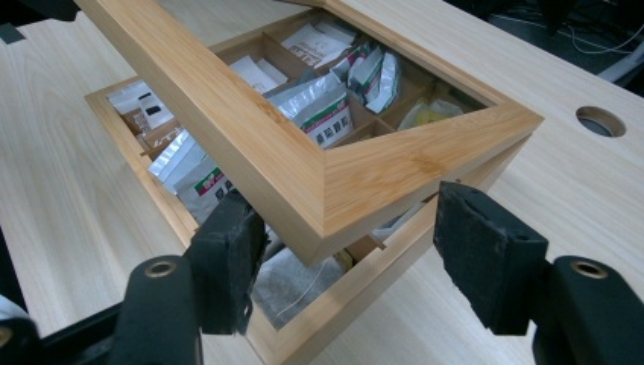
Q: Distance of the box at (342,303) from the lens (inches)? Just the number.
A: 6.2
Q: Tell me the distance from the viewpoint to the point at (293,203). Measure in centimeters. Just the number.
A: 7.8
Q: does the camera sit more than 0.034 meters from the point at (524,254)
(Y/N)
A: Y
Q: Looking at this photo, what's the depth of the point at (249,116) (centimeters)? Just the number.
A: 9.8
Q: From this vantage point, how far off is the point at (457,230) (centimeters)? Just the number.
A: 8.4
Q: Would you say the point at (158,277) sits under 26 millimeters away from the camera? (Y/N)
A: N
